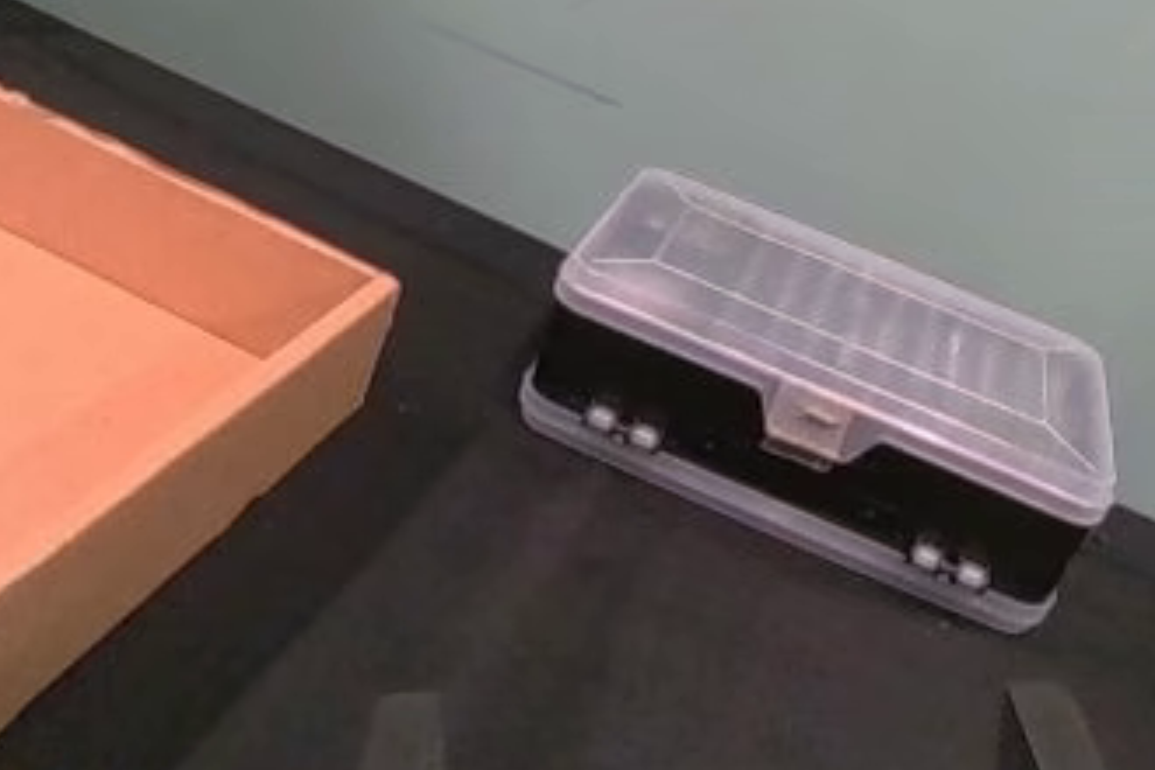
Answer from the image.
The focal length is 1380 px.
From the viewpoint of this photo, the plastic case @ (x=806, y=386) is 34.9 cm away.
